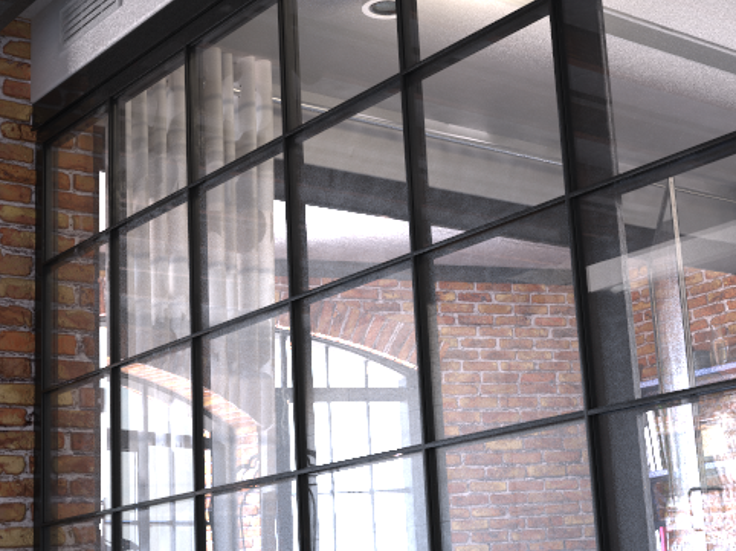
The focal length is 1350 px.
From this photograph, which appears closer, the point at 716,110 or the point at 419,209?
the point at 716,110

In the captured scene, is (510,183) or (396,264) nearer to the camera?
(510,183)

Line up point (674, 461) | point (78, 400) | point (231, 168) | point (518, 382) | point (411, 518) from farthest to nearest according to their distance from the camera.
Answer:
point (78, 400), point (231, 168), point (411, 518), point (518, 382), point (674, 461)

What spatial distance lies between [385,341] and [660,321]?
722mm

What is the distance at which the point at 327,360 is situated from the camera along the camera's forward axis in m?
2.86

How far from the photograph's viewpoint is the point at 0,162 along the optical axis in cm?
411

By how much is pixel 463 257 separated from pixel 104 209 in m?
1.55

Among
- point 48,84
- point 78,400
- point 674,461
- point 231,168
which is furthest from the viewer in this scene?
point 48,84

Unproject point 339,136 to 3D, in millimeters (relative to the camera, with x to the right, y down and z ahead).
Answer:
(-59, -297, 2910)

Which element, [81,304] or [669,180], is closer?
[669,180]

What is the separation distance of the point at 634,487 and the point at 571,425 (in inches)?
6.9

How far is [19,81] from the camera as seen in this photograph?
13.8 feet

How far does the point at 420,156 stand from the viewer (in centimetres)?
268

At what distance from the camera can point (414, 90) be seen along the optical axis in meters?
2.71

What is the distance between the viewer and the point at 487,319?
2.46 metres

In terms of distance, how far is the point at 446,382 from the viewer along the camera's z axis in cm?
254

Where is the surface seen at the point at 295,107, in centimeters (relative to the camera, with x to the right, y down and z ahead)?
(-16, -38, 306)

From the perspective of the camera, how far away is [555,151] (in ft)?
7.76

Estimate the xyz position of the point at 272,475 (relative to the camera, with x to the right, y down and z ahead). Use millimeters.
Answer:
(-205, 435, 2973)

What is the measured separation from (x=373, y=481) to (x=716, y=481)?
86cm

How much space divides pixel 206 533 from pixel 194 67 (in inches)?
45.5

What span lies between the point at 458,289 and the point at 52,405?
1779 mm

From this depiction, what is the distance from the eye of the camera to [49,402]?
3.94 meters
